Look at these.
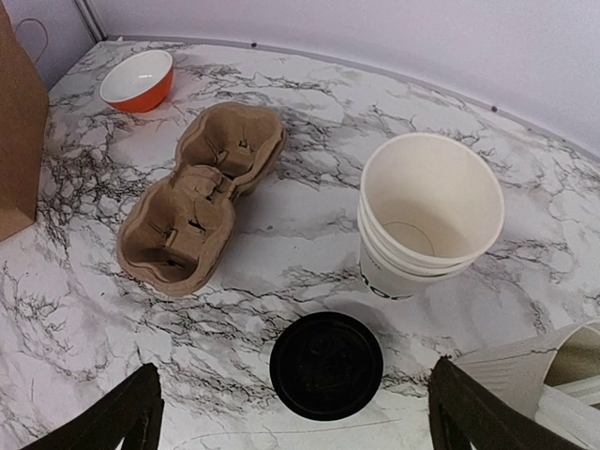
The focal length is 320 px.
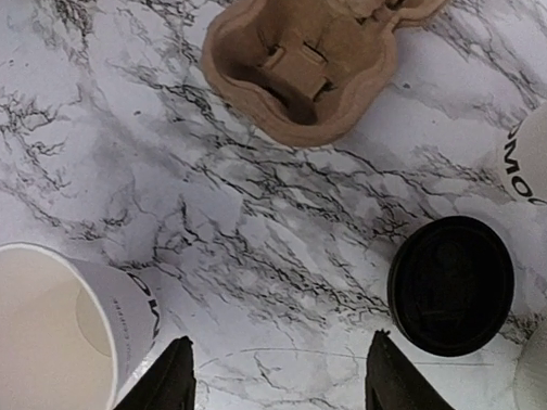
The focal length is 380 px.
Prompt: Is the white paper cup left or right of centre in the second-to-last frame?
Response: right

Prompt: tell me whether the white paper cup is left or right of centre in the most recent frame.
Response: left

